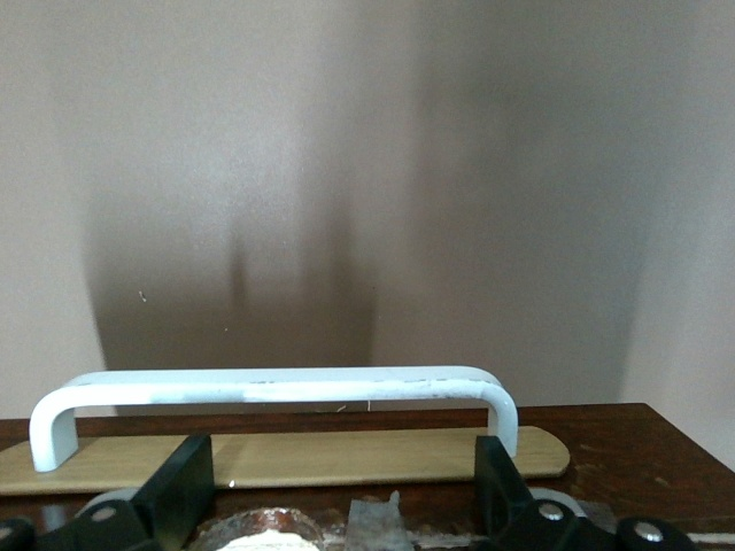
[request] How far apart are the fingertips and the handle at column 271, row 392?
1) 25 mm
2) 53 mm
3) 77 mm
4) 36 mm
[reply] 4
